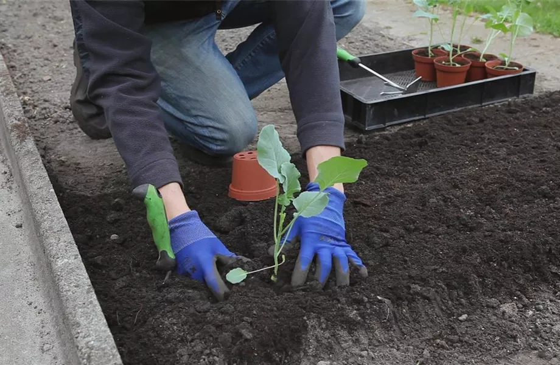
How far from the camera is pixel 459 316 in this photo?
1.60 m

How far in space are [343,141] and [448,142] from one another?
2.86 feet

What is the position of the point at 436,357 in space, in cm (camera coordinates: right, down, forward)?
(37, 41, 148)

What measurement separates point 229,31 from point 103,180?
2.23 m

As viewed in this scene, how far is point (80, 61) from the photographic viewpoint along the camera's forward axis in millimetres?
2260

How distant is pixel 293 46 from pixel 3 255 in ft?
3.69

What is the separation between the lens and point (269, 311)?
4.98 ft

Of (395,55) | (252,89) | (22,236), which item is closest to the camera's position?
(22,236)

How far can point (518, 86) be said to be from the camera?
305 cm

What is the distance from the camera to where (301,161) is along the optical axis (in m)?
2.51

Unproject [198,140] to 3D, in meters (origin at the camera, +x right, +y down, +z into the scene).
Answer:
(-0.31, -0.16, 2.39)

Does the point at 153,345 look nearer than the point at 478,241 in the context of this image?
Yes

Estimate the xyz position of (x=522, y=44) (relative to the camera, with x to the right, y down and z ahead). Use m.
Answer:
(1.53, -0.87, 3.99)

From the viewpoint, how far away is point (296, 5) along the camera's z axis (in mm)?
1996

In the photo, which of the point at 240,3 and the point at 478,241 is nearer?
the point at 478,241

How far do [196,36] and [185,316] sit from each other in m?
1.18

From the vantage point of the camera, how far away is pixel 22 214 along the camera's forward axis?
7.25ft

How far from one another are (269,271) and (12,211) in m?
1.08

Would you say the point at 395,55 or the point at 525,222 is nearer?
the point at 525,222

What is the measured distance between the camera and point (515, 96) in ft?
10.1

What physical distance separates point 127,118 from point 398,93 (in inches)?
67.3

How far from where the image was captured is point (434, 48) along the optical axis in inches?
135

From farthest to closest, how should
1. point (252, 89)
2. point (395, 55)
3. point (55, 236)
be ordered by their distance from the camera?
point (395, 55) > point (252, 89) > point (55, 236)
